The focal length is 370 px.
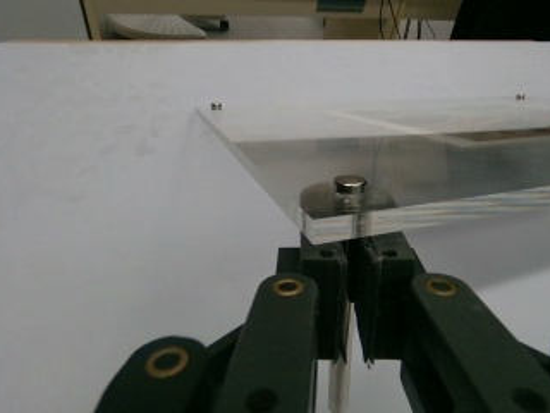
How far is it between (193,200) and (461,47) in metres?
0.445

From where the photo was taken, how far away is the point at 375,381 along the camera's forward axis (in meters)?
0.155

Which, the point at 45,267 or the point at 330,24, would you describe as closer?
the point at 45,267

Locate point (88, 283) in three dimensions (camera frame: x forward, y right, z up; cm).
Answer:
(18.0, -8.6, -3.6)

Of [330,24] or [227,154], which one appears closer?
[227,154]

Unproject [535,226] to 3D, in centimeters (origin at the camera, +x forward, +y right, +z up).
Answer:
(23.5, 17.3, -1.3)

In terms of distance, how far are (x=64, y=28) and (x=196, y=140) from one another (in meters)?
1.156

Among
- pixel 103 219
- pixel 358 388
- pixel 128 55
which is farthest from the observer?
pixel 128 55

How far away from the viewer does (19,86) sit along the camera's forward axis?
11.86 inches

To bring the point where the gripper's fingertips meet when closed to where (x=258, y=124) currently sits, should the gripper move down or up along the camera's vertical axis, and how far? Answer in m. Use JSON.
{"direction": "up", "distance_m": 0.071}

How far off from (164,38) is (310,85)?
1.518 metres

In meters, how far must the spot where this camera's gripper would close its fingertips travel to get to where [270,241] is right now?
0.097

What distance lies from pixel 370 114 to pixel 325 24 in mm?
1905

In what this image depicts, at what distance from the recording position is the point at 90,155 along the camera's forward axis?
248 mm

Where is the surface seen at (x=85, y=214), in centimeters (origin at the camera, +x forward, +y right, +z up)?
(21.1, -10.3, -0.4)

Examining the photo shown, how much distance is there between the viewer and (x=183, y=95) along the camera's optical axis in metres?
0.315

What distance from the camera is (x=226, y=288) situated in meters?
0.183

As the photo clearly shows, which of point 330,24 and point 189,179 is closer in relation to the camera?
point 189,179

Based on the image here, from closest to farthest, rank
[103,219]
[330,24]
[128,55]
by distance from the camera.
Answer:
[103,219] < [128,55] < [330,24]

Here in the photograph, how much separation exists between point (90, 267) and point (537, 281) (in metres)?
0.238

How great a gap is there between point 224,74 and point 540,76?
1.261 ft

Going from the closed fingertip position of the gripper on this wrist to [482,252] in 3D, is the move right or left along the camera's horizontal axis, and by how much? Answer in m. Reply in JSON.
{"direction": "right", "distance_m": 0.106}

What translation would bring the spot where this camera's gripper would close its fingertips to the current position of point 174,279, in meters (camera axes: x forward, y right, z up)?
(0.072, -0.066, -0.028)

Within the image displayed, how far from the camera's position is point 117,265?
0.615 ft

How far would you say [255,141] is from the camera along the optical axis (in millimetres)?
272

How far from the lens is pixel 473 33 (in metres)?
1.301

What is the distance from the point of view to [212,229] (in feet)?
0.688
